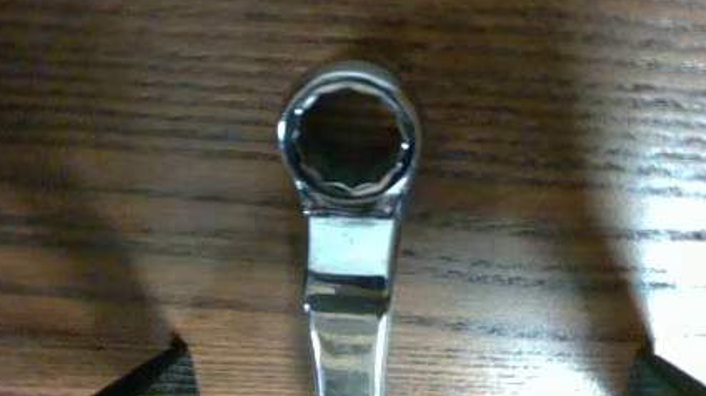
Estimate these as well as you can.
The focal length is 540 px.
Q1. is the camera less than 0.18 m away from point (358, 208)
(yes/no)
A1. Yes.

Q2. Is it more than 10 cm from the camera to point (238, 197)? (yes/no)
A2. No.

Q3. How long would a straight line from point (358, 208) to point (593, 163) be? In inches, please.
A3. 1.4 in.

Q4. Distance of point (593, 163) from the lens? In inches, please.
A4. 3.1 in.

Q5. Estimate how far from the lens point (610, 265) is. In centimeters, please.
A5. 8.4 cm.

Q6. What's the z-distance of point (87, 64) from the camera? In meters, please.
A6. 0.079 m.

